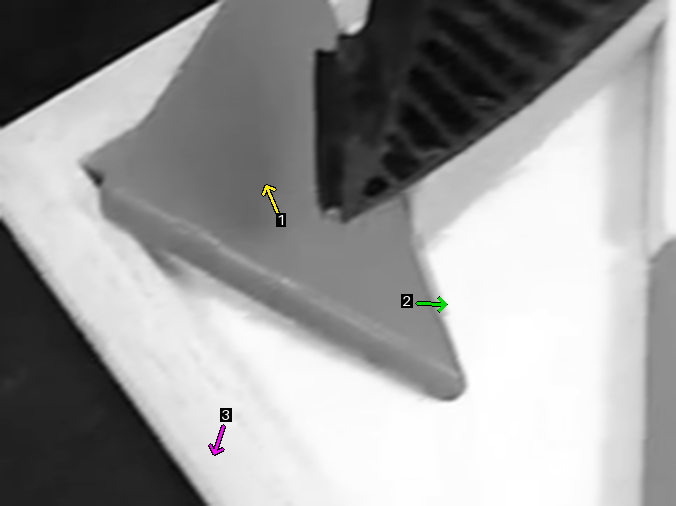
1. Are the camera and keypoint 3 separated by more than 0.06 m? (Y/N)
Y
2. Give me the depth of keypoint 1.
The depth is 0.150 m.
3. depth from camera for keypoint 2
Estimated at 0.151 m.
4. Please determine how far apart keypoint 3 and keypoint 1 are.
approx 0.036 m
